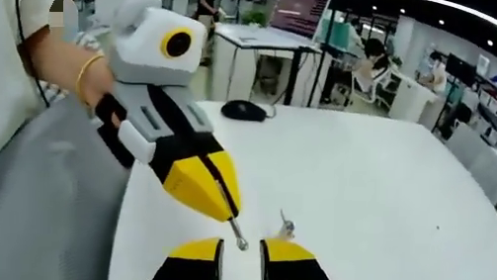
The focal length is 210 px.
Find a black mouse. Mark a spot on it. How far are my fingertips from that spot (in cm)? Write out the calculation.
Where the fingertips would meet: at (241, 244), depth ≈ 12.5 cm
Black mouse: at (235, 109), depth ≈ 48.9 cm
Forward = object depth − fingertip depth = 48.9 − 12.5 = 36.4 cm
Right of the fingertips ≈ -0.4 cm
Down from the fingertips ≈ -15.3 cm
Distance = √(forward² + right² + down²) = √(36.4² + (-0.4)² + (-15.3)²) = 39.5 cm
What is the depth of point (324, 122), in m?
0.55
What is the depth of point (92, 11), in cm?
245.3
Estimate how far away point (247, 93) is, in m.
2.08
